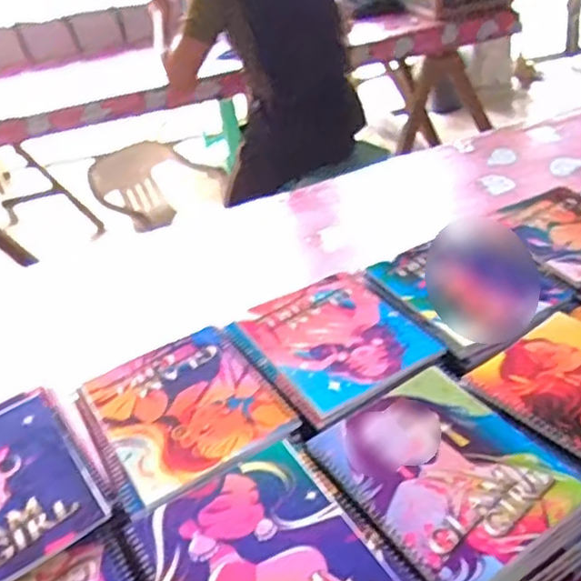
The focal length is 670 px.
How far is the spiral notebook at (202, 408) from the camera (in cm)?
64.8
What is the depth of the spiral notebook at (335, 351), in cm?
71.9
